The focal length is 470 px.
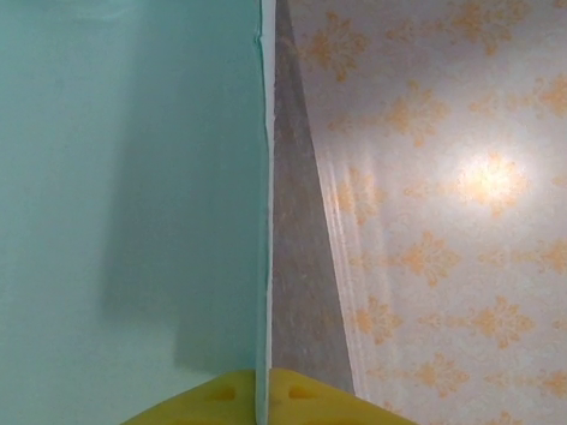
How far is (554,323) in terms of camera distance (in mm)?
456

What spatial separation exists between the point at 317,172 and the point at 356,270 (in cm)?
11.5

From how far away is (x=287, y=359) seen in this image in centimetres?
36.9

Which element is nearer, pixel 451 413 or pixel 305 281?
pixel 305 281

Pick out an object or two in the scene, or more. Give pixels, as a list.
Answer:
- box (66,172)

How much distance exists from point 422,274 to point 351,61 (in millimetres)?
220

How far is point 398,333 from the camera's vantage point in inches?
20.24

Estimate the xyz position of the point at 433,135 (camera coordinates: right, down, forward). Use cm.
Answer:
(13.3, -6.9, 42.6)

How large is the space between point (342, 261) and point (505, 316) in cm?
16.6

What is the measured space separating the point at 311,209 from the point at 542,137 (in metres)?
0.204

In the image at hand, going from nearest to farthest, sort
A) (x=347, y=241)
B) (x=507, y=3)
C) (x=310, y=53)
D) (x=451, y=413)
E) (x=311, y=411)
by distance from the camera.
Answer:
(x=311, y=411), (x=507, y=3), (x=310, y=53), (x=347, y=241), (x=451, y=413)

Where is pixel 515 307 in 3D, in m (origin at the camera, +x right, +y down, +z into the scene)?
(0.225, 0.093, 0.462)

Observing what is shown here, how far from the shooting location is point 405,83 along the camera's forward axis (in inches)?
16.39

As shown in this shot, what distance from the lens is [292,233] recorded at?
0.394m

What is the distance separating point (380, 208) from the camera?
467 millimetres

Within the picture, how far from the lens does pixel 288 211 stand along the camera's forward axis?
0.390 m

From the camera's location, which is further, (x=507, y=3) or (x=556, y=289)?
(x=556, y=289)

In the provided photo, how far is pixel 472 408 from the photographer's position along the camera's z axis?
52.1 cm
